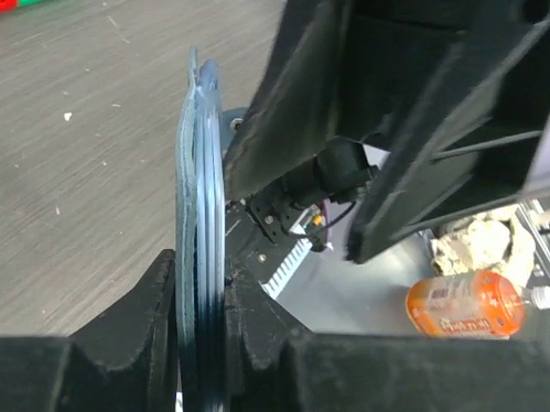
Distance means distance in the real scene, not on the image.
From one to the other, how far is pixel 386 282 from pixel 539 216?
755 mm

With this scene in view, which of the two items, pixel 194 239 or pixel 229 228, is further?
pixel 229 228

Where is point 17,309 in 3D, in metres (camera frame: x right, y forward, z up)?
(-0.228, 0.393, -0.092)

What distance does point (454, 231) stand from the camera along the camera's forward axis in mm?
951

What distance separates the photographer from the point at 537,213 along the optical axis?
1.375 meters

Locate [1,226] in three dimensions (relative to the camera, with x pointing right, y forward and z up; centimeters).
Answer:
(-24.8, 40.1, -1.9)

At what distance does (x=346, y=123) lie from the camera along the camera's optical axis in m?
0.202

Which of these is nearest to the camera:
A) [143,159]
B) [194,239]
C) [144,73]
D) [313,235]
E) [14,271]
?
[194,239]

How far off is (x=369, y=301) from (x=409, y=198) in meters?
0.670

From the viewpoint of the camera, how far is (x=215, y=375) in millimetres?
103

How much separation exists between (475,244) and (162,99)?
2.130 ft

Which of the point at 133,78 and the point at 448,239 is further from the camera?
the point at 448,239

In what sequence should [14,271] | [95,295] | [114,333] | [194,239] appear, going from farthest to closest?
1. [95,295]
2. [14,271]
3. [194,239]
4. [114,333]

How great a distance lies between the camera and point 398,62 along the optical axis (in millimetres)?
181

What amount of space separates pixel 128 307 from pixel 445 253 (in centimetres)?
92.6

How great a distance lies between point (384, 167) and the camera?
0.132 meters

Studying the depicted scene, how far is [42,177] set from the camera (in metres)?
0.440

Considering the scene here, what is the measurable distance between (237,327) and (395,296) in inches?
31.02

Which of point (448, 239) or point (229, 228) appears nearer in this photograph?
point (229, 228)

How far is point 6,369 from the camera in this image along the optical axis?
3.0cm

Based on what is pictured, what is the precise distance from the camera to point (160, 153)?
557 mm

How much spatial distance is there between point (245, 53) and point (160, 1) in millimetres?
151

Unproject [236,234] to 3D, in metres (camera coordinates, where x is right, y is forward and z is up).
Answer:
(-0.051, 0.606, -0.035)
